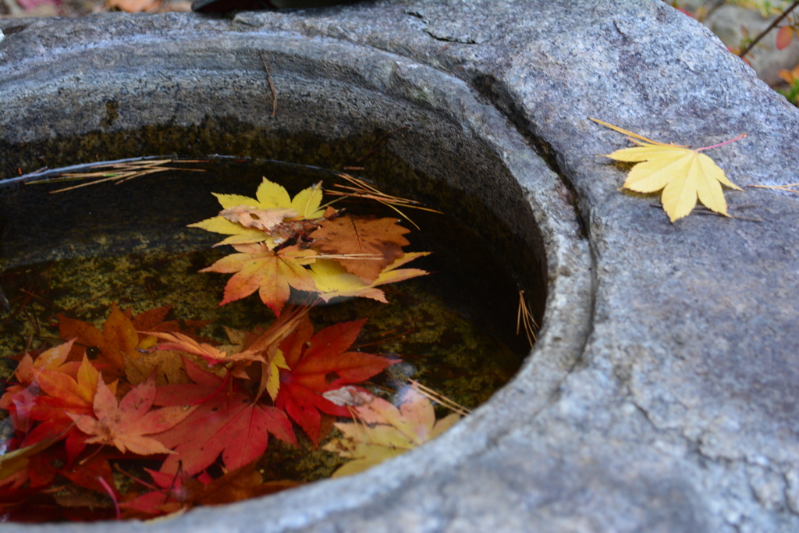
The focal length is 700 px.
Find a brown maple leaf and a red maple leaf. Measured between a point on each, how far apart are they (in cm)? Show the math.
Brown maple leaf: pixel (129, 419), depth ≈ 34.1 cm
Red maple leaf: pixel (218, 424), depth ≈ 34.2 cm
Gap across the image ≈ 4.2 cm
Depth gap = 34.2 − 34.1 = 0.1 cm
Total distance = √(gap across the image² + depth gap²) = √(4.2² + 0.1²) = 4.2 cm
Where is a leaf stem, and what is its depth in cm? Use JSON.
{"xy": [721, 143], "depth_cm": 39.0}
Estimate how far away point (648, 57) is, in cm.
43.9
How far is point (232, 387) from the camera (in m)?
0.36
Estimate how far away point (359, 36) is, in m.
0.51
